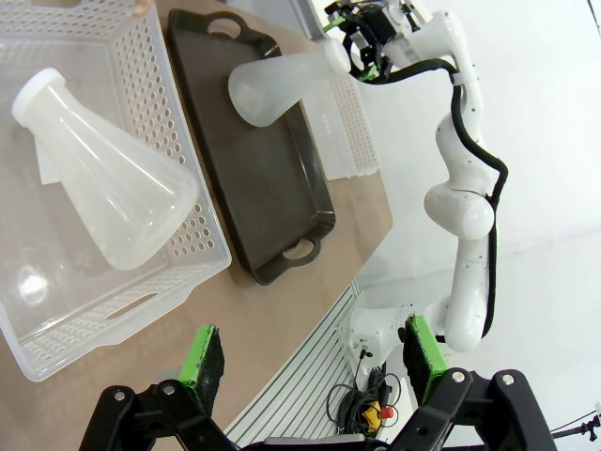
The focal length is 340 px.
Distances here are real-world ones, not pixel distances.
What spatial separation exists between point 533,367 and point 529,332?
249 millimetres

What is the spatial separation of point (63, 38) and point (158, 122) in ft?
0.48

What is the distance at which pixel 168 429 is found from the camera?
3.73 inches

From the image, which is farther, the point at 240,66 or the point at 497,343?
the point at 497,343

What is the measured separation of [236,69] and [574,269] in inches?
69.81

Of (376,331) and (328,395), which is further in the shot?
(376,331)

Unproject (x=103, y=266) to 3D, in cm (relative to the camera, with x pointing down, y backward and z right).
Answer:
(3.2, -26.9, -17.6)

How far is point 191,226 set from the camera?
0.31 meters

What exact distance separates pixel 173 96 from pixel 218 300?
23.4 centimetres

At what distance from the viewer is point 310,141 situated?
62.6cm

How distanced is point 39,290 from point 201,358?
0.628 ft

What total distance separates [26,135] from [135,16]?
16.4 centimetres

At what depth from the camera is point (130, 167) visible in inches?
9.19

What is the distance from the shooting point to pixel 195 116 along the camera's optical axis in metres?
0.39

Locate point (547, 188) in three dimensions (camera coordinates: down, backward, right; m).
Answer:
(-0.198, -1.306, 1.173)

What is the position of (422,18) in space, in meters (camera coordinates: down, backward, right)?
(-0.364, -0.480, 0.209)

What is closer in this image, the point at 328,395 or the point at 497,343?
the point at 328,395

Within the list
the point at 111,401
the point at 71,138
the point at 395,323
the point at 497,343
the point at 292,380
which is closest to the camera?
the point at 111,401

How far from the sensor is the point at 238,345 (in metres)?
0.40

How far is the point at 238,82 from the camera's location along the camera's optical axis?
0.46 m

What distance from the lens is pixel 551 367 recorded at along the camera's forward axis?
1454 mm

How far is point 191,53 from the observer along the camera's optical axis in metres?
0.42

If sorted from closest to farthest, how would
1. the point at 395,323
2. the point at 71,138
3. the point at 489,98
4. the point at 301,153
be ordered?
the point at 71,138, the point at 301,153, the point at 395,323, the point at 489,98
